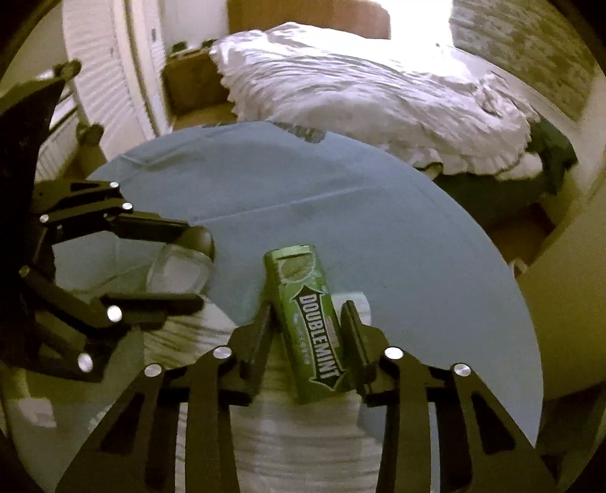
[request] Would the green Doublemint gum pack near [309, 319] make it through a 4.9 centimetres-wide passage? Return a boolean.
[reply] True
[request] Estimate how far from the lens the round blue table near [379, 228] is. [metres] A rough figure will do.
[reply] 0.16 metres
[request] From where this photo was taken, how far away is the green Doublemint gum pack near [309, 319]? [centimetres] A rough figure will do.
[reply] 11 centimetres
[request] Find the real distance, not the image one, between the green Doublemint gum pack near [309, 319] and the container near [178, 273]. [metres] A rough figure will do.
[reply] 0.08 metres
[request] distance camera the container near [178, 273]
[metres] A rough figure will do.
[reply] 0.13 metres
